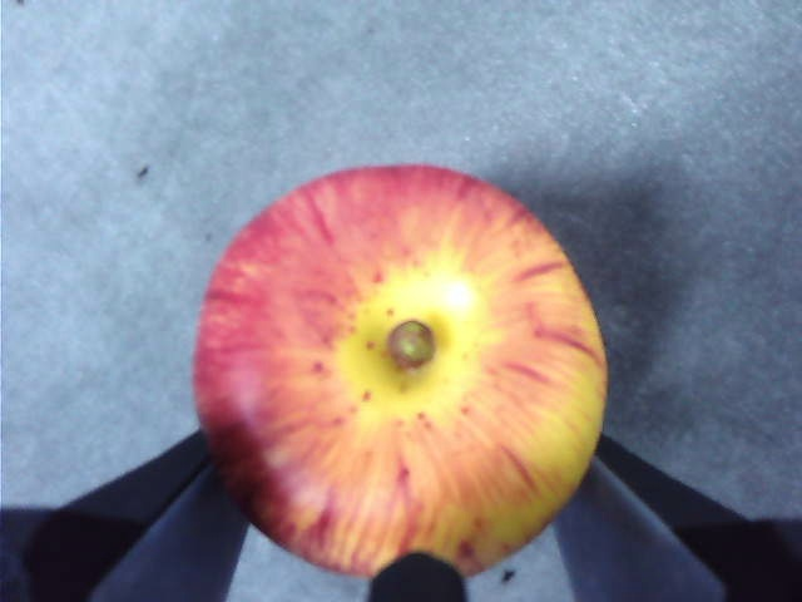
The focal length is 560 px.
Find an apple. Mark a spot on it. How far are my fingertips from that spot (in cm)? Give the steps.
Where the fingertips would meet: at (410, 408), depth ≈ 13.4 cm
Apple: at (402, 364), depth ≈ 8.5 cm
Ahead = object depth - fingertip depth = 8.5 - 13.4 = -4.9 cm
Right of the fingertips ≈ -0.1 cm
Down from the fingertips ≈ -1.6 cm
Total distance = √(ahead² + right² + down²) = √((-4.9)² + (-0.1)² + (-1.6)²) = 5.2 cm
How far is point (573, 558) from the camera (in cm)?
10.8
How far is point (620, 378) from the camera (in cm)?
13.1
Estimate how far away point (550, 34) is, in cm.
13.9
